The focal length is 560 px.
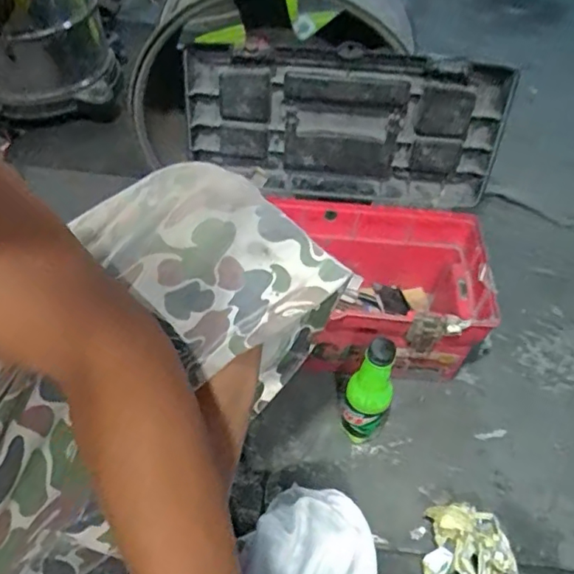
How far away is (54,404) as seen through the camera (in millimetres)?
356

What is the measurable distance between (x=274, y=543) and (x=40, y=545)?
0.261 meters

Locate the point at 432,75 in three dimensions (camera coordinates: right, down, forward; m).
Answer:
(0.190, -0.275, 0.729)

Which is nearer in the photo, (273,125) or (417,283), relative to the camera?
(273,125)

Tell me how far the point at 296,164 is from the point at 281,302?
1.510 ft

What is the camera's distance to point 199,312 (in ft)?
1.278

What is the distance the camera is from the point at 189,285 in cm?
38.1

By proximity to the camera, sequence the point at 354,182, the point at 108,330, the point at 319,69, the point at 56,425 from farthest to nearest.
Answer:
the point at 354,182, the point at 319,69, the point at 56,425, the point at 108,330

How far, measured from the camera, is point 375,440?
2.533 ft

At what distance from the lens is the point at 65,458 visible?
36.1 cm

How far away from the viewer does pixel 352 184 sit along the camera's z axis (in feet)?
2.807

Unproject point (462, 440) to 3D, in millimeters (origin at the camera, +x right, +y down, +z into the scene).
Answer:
(243, 212, 773)

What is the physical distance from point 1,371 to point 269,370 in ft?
0.798

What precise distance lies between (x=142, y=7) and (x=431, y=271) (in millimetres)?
1488

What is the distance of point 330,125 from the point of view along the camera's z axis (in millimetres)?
806

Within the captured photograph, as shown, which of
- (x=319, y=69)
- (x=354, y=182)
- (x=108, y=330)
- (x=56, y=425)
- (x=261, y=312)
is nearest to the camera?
(x=108, y=330)

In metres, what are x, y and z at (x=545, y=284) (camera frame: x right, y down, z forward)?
(0.459, -0.005, 0.992)

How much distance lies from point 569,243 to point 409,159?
1.502 feet

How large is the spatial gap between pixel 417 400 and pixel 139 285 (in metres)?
0.546

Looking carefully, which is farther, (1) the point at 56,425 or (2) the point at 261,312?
(2) the point at 261,312

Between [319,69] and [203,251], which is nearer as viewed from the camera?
[203,251]

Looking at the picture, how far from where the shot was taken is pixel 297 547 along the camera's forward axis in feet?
1.820

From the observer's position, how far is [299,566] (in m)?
0.541
